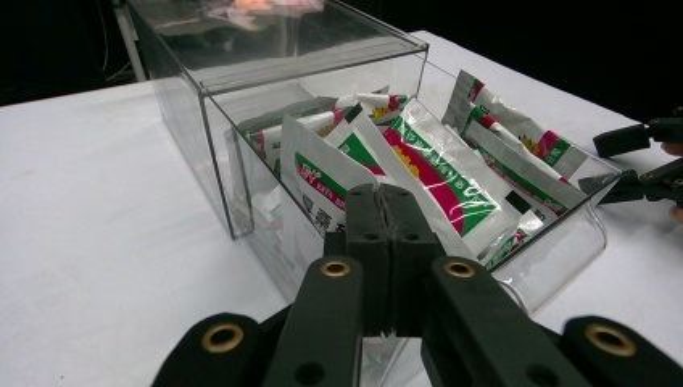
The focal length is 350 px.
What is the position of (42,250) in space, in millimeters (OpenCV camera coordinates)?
(-195, 37, 226)

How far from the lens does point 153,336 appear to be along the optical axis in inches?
7.51

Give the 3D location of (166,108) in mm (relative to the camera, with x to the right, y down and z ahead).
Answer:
(-149, -73, 297)

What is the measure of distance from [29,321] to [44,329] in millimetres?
11

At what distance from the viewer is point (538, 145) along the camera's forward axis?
0.606 ft

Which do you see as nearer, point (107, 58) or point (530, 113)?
point (530, 113)

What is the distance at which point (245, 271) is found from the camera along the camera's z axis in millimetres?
225

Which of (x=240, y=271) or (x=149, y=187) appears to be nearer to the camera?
(x=240, y=271)

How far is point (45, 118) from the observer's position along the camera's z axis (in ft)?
1.103

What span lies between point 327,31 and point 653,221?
12.69 inches

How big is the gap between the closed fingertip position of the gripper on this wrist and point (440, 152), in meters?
0.056

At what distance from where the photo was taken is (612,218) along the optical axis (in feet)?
0.947

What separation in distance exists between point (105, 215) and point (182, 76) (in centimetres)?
13.3

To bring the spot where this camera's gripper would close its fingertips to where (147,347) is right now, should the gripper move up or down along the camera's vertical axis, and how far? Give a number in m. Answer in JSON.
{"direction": "down", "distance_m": 0.075}

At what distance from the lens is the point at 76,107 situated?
13.96 inches

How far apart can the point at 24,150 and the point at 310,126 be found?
0.273 meters

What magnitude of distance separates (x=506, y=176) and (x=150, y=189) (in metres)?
0.255

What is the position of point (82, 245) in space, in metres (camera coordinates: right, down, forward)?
(-0.172, 0.035, 0.231)

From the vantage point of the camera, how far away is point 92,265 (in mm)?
221

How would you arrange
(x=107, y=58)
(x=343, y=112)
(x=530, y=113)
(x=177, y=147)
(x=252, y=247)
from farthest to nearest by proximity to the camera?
1. (x=107, y=58)
2. (x=530, y=113)
3. (x=177, y=147)
4. (x=252, y=247)
5. (x=343, y=112)

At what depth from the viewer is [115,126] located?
0.335 meters

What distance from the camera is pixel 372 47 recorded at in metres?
0.235

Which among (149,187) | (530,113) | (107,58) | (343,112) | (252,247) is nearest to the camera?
(343,112)

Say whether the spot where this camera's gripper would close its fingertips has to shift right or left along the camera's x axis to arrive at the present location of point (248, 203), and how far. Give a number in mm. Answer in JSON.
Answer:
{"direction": "left", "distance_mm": 62}

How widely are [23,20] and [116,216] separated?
1500mm

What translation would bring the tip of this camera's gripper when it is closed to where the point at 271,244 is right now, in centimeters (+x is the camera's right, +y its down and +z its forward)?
(-4.9, 2.1, 8.5)

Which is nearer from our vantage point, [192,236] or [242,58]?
[192,236]
